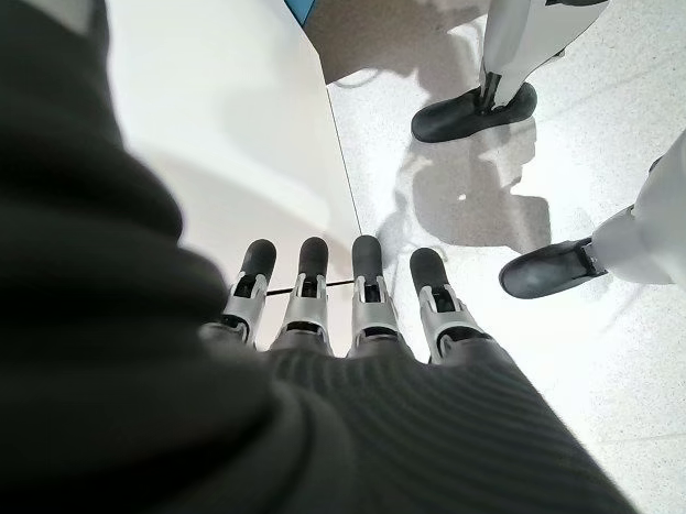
the spot at pixel [392, 37] depth estimate (millimeters) ... 565
the spot at pixel [585, 353] distance to camera (millimeters) ... 462
measured depth of the spot at pixel [350, 74] (millimeters) ... 580
